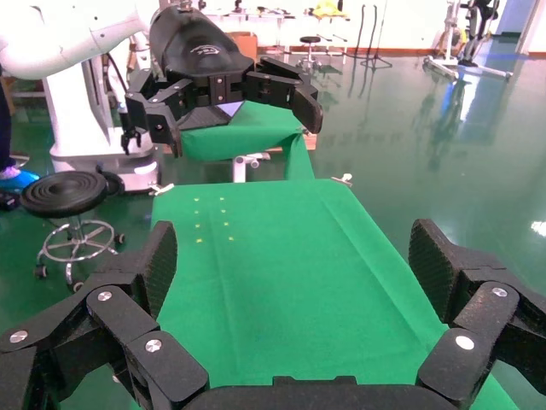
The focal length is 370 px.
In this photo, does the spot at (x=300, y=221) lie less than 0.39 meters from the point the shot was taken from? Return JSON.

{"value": false}

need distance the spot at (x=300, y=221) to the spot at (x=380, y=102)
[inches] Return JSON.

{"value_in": 120.5}

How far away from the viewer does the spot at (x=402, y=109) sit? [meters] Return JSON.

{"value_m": 3.503}

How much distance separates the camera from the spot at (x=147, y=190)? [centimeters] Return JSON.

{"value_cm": 203.1}

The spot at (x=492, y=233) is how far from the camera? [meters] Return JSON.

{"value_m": 1.953}

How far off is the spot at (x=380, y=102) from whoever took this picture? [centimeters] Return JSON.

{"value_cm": 365.6}

